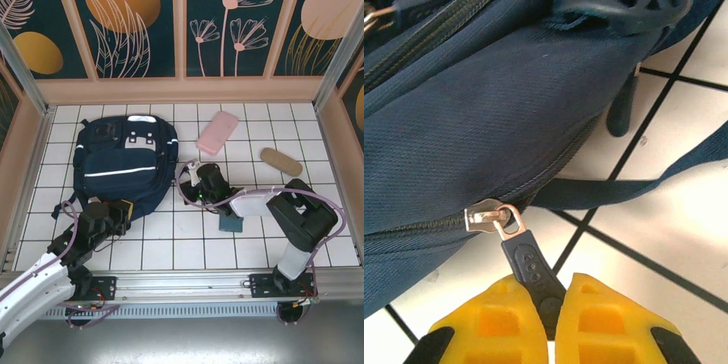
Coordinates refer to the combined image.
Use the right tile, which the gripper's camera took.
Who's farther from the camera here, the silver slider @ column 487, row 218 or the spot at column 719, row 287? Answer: The spot at column 719, row 287.
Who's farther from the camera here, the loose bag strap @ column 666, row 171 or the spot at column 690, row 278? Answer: The loose bag strap @ column 666, row 171.
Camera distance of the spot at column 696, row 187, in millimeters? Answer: 141 millimeters.
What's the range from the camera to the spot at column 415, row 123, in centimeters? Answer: 7.6 centimeters.
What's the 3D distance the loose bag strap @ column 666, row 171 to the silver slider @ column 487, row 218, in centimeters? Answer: 9.6 centimeters.
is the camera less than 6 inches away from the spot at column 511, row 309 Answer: Yep.
